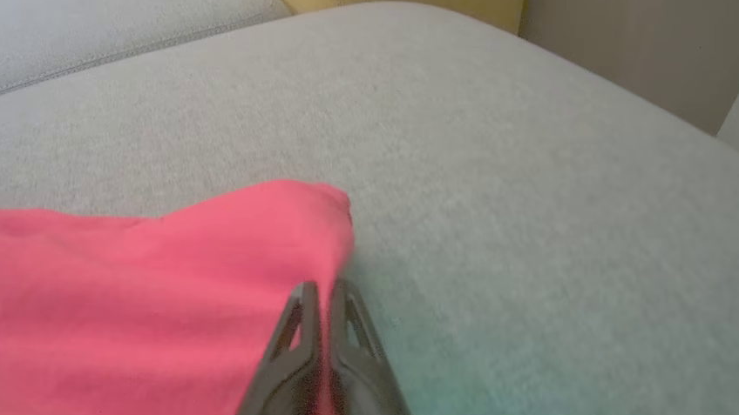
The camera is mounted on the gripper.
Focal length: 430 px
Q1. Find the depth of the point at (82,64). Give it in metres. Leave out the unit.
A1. 0.505

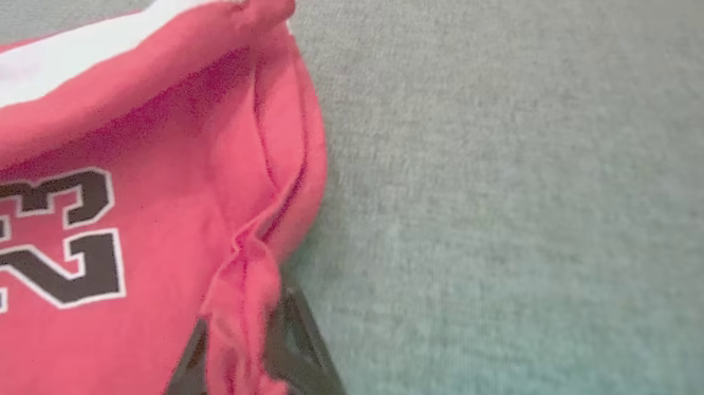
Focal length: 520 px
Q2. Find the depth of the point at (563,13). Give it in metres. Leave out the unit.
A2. 0.185

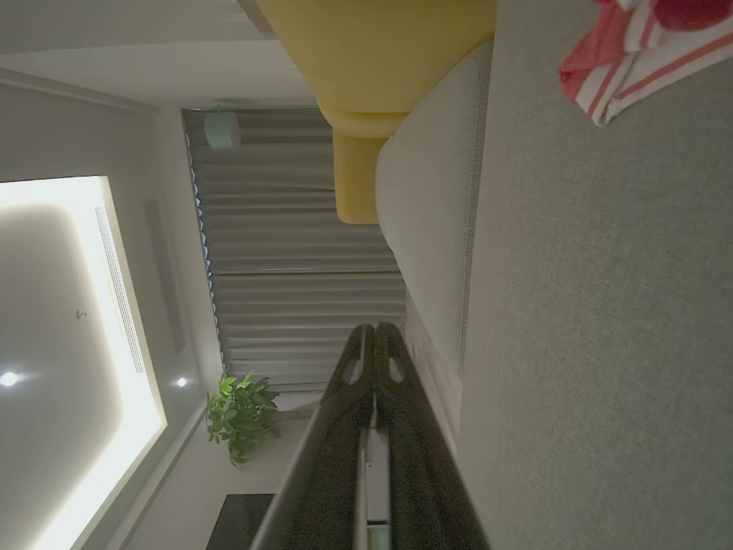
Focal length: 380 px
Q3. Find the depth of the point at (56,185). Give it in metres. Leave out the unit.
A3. 2.459

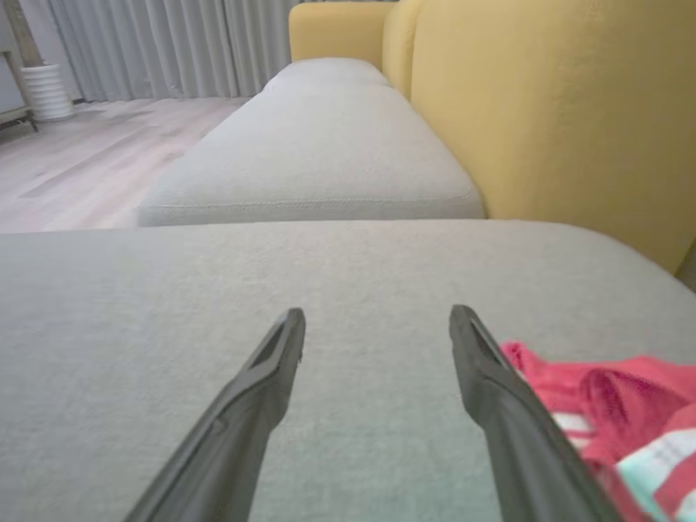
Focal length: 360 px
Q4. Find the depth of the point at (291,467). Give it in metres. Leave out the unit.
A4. 0.160

